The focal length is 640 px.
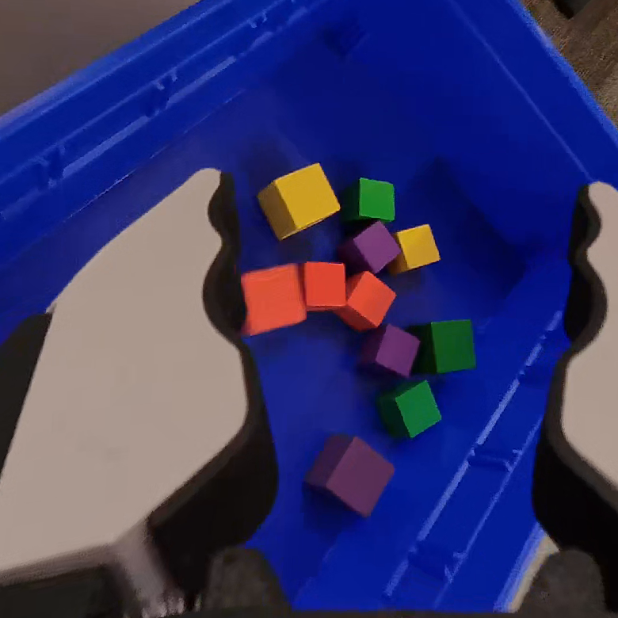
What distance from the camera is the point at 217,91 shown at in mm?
281

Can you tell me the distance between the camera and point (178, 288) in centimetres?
9.9

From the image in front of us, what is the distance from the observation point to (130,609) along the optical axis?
7.3 cm

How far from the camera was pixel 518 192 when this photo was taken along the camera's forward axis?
337mm

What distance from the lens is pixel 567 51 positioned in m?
1.563

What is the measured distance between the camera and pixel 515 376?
29.8 cm

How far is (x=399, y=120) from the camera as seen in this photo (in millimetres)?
348

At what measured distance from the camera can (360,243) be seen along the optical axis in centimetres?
30.6

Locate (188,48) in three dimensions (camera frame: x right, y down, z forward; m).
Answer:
(-0.040, -0.092, 0.220)

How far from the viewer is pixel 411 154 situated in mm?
349
